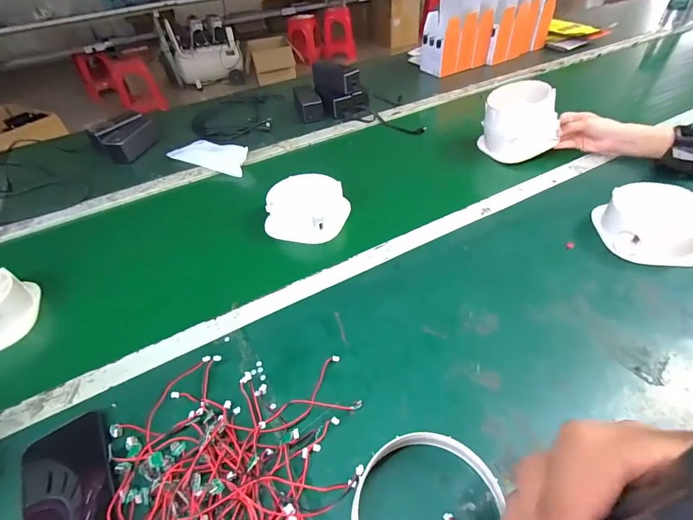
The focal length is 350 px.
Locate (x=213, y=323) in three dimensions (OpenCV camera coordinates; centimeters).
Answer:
(-17.5, 8.4, 46.2)

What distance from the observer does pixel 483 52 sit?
1063mm

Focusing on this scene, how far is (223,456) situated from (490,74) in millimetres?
1237

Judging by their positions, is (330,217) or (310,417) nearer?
(310,417)

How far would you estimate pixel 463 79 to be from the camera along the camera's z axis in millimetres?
1090

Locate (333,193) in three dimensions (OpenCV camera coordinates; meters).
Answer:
(-0.021, -0.109, 0.586)

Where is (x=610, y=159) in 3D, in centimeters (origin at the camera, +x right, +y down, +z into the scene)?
(50.8, -19.2, 66.8)

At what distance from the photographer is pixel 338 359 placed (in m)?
0.41

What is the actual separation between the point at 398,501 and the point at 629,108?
5.865 feet

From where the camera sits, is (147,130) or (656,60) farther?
(656,60)

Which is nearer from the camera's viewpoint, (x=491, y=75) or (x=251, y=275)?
(x=251, y=275)

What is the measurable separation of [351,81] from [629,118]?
4.323 feet

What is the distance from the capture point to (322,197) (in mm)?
583

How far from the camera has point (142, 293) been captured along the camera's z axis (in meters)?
0.74

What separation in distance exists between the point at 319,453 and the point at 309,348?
0.12m

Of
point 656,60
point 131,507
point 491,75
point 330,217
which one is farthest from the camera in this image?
point 656,60

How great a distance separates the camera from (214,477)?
311 mm

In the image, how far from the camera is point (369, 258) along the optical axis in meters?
0.53

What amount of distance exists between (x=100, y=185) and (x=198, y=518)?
2.306 feet

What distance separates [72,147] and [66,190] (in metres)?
0.13

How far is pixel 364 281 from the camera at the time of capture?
1.603 feet

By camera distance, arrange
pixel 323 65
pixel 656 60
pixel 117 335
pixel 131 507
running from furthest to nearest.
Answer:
pixel 656 60
pixel 323 65
pixel 117 335
pixel 131 507

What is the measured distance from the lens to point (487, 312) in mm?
435
